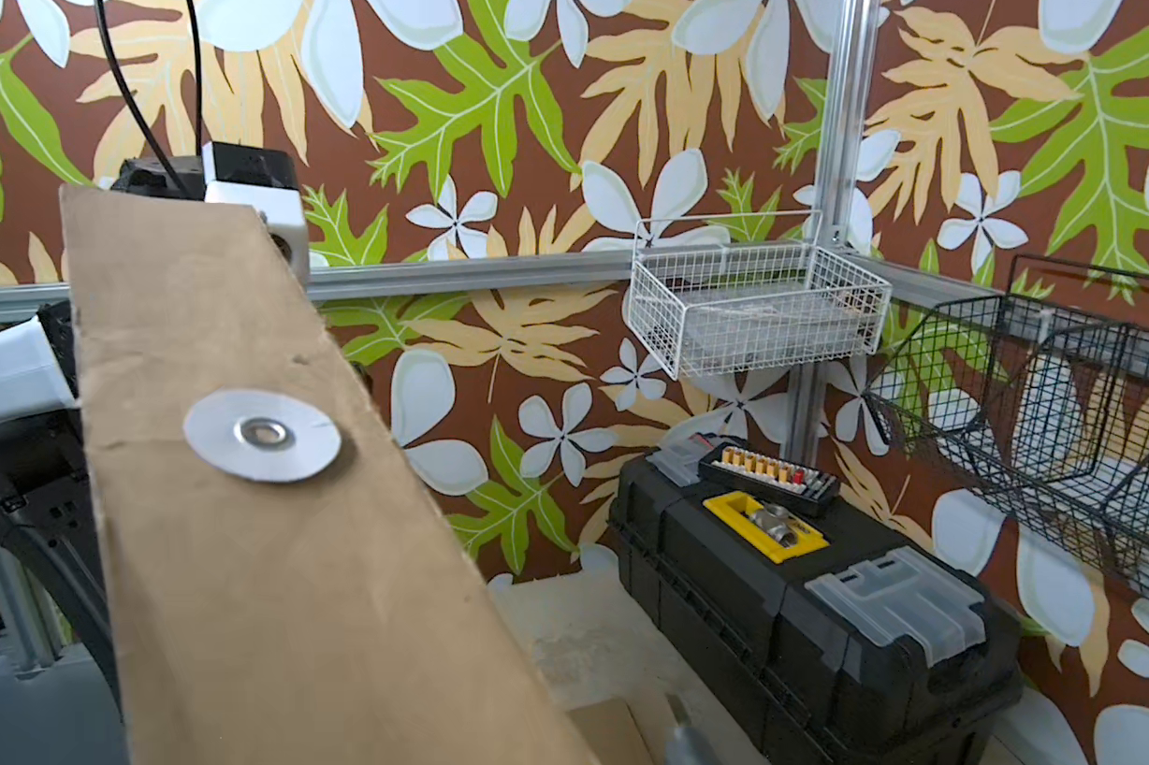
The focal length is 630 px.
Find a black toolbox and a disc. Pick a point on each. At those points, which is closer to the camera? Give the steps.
Black toolbox: pixel (868, 726), depth ≈ 49.1 cm
Disc: pixel (257, 434), depth ≈ 10.9 cm
Comparison: 10.9 < 49.1
Closer to the camera: disc
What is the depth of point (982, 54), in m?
0.62
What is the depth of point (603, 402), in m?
0.87
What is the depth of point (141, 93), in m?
0.61
